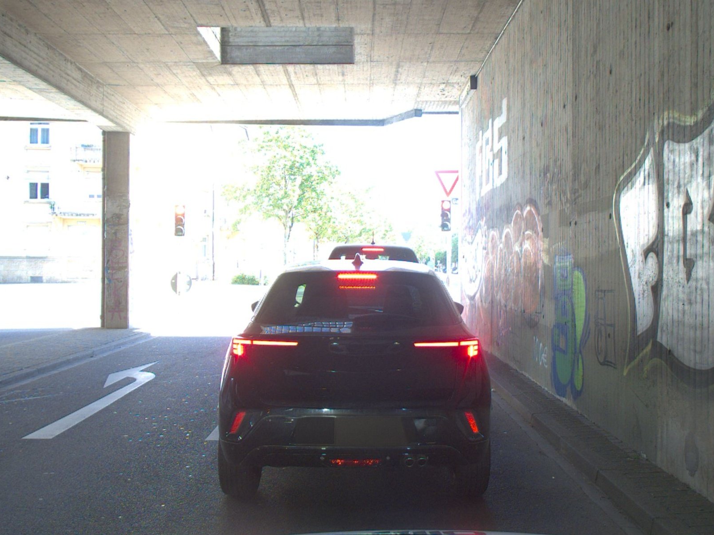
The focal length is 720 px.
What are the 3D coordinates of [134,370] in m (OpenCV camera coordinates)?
(-3.15, 1.39, 10.35)

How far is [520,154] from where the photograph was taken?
989 centimetres

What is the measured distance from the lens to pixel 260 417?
441cm

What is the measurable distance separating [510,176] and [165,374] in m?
5.61

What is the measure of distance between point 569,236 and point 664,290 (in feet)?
7.90

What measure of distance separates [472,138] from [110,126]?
7.38 m

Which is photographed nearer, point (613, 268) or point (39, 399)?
point (613, 268)

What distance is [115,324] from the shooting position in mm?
15531

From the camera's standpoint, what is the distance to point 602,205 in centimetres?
658

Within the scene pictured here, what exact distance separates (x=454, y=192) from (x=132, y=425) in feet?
44.7

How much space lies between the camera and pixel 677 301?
502 centimetres

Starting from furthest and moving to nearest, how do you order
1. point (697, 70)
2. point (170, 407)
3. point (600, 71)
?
point (170, 407) > point (600, 71) > point (697, 70)

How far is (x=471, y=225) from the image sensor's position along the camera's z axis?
14.4 meters

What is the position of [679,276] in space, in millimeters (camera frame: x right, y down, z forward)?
(2257, 59, 4939)

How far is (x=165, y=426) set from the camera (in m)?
6.82

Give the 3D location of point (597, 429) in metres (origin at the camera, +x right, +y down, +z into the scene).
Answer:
(2.13, 1.37, 6.31)

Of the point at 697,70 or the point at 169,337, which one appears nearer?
the point at 697,70

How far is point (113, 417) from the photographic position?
7.23 meters

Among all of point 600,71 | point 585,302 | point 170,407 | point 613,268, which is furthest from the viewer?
point 170,407

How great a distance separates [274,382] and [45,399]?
16.0 feet

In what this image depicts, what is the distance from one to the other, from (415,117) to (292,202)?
4138 cm

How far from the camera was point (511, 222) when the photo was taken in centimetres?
1052

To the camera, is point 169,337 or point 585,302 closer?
point 585,302
